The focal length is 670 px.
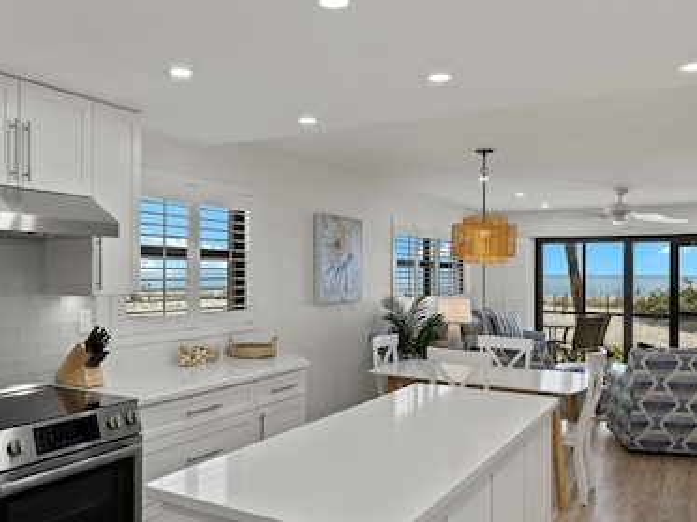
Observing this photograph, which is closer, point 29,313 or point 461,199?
point 29,313

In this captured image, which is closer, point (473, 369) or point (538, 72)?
point (538, 72)

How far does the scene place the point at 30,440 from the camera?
2436mm

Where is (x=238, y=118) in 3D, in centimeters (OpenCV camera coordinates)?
(-59, -76, 360)

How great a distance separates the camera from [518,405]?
2986mm

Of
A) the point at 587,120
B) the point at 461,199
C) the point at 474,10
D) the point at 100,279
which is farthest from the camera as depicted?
the point at 461,199

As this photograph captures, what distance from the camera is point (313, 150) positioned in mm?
5176

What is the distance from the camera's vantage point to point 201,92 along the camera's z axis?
3.09m

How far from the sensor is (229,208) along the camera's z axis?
15.4ft

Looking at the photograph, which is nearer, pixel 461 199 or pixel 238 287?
pixel 238 287

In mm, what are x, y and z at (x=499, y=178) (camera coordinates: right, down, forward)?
(1446, -794, 6690)

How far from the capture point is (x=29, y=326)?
3.16 meters

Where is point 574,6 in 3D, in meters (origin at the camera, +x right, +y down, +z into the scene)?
(0.70, -0.79, 2.18)

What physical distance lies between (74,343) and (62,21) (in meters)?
1.77

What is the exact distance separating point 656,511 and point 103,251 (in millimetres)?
3713

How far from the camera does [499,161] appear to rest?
576 cm

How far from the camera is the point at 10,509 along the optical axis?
2.36m

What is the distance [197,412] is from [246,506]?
70.4 inches

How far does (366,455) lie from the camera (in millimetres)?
2158

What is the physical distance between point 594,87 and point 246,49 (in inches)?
61.3

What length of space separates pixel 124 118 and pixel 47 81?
0.52 metres

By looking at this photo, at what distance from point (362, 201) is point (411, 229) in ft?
4.03

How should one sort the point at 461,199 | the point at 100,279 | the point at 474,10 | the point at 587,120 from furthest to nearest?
the point at 461,199
the point at 587,120
the point at 100,279
the point at 474,10
